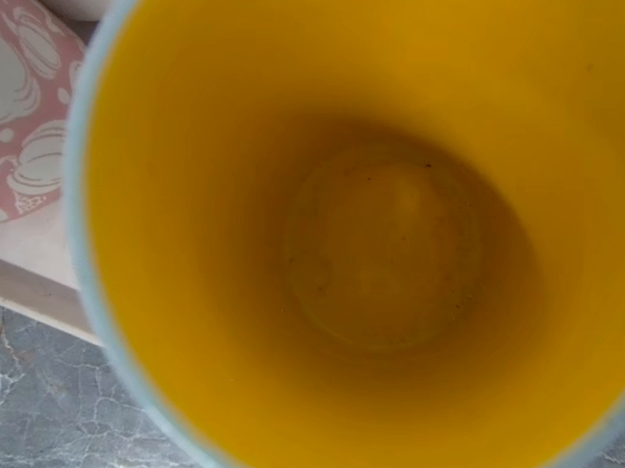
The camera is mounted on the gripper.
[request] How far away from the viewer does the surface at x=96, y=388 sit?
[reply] The surface at x=96, y=388 appears at a camera distance of 18.0 centimetres.
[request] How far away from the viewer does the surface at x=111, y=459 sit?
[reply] The surface at x=111, y=459 appears at a camera distance of 17.6 centimetres.
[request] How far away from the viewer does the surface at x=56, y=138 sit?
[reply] The surface at x=56, y=138 appears at a camera distance of 16.4 centimetres.
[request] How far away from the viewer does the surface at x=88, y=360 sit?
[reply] The surface at x=88, y=360 appears at a camera distance of 18.2 centimetres.
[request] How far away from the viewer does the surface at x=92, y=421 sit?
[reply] The surface at x=92, y=421 appears at a camera distance of 17.9 centimetres.
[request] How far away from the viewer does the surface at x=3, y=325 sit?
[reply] The surface at x=3, y=325 appears at a camera distance of 19.0 centimetres.
